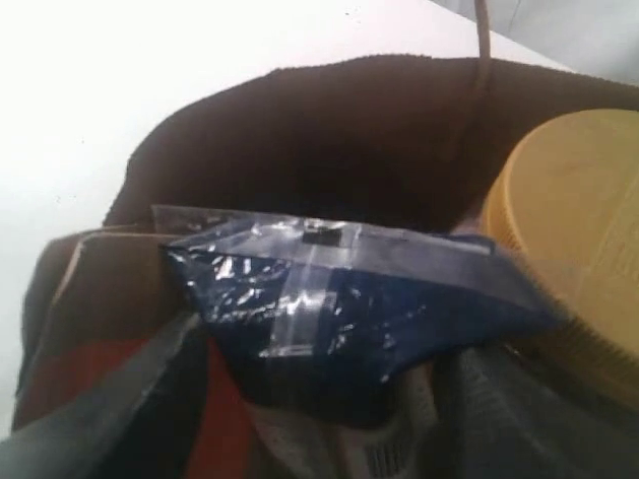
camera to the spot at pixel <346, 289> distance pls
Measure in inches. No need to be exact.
Around 4 in.

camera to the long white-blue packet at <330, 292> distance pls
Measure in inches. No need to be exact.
Around 4 in.

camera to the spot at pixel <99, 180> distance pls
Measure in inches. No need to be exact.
Around 19 in.

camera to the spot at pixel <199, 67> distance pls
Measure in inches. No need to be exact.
Around 22 in.

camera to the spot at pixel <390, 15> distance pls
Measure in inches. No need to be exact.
Around 23 in.

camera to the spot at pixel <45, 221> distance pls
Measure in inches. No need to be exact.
Around 19 in.

